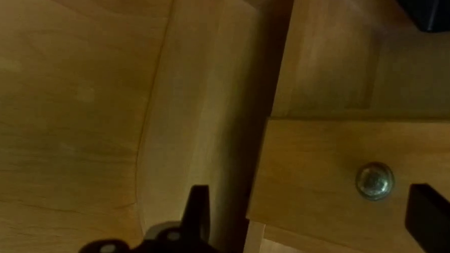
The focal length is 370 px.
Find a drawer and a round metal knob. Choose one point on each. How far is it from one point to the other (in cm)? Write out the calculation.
Drawer: pixel (315, 168), depth ≈ 24.6 cm
Round metal knob: pixel (375, 181), depth ≈ 20.1 cm
Offset across the image ≈ 2.4 cm
Depth offset = 24.6 − 20.1 = 4.5 cm
Distance = √(offset across the image² + depth offset²) = √(2.4² + 4.5²) = 5.1 cm
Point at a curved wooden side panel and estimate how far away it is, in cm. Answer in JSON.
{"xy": [32, 132], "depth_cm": 27.6}
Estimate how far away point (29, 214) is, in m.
0.278
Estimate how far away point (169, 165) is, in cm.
35.1
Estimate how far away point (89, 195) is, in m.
0.307
